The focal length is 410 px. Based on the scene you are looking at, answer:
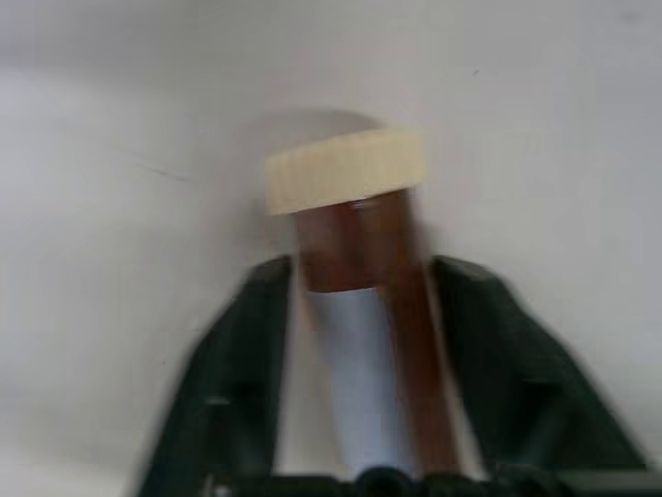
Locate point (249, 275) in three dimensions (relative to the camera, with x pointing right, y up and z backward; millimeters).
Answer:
(-18, -6, -91)

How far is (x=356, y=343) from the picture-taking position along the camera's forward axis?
89mm

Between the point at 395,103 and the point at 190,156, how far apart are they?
0.171ft

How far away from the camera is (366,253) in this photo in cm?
8.7

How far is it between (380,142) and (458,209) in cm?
2.8

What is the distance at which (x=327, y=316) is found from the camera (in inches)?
3.64

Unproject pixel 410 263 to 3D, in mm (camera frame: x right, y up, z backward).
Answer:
(17, -3, -91)

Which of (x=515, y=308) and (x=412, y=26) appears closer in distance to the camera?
(x=515, y=308)

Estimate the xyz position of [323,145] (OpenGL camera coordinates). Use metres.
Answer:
(-0.002, 0.021, -0.082)

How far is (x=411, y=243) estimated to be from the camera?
3.58 inches

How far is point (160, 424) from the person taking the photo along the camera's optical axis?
6.2cm

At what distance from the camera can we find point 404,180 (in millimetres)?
86

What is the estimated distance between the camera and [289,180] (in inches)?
3.41

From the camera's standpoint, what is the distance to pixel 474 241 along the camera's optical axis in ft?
0.32

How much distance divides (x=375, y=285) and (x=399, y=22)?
62 millimetres

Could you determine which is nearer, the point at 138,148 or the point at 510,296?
the point at 510,296

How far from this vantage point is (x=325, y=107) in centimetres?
9.7

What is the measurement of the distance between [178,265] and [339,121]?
5.5 centimetres

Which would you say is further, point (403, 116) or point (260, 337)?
point (403, 116)

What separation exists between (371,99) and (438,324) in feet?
0.18
